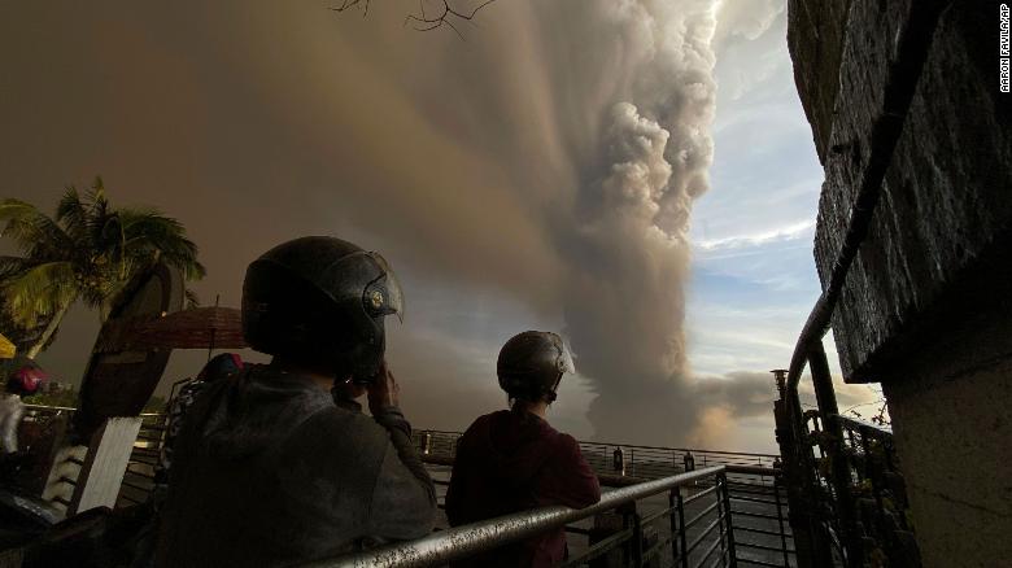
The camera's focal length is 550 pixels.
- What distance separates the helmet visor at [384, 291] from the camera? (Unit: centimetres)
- 115.1 cm
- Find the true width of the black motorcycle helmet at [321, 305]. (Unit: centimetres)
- 24.5 cm
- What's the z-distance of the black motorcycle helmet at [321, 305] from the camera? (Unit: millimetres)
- 1029 mm
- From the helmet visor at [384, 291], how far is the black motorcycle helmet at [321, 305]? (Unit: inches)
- 6.1 in
